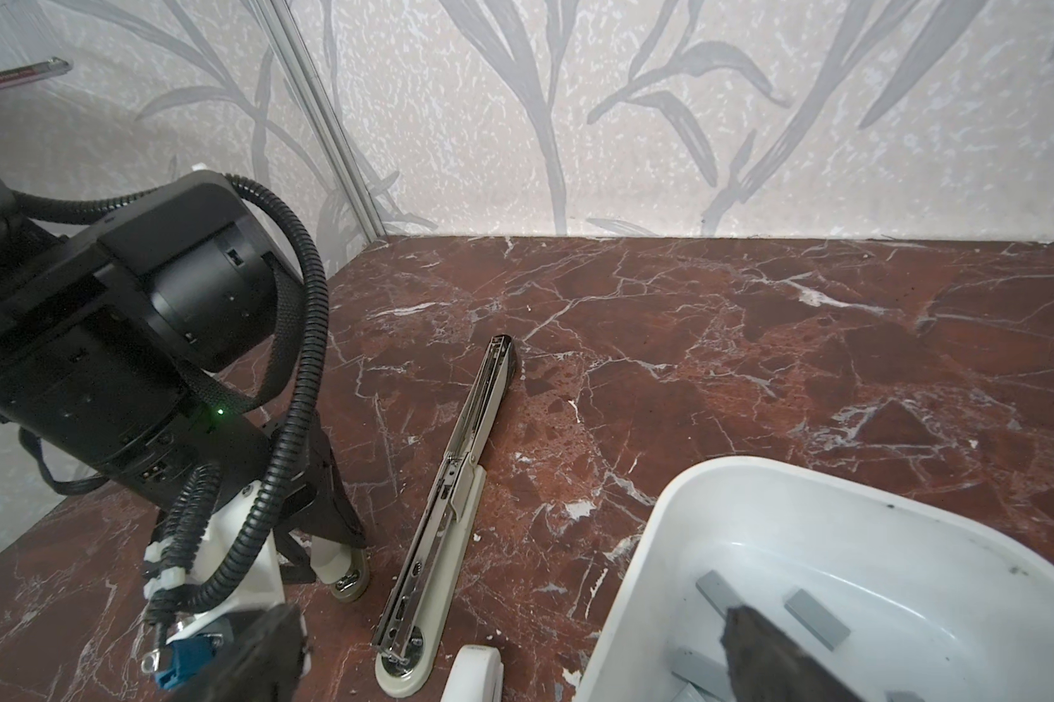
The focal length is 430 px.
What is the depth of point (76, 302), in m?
0.169
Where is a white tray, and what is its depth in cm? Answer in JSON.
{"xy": [769, 505], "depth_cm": 23.7}
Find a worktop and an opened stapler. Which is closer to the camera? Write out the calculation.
Worktop: pixel (769, 340), depth ≈ 37.5 cm
Opened stapler: pixel (441, 524), depth ≈ 30.3 cm
Depths: 30.3 < 37.5
Answer: opened stapler
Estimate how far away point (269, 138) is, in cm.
66.3
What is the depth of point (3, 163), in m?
0.449
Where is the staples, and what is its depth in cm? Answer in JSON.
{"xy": [817, 618], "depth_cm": 22.5}
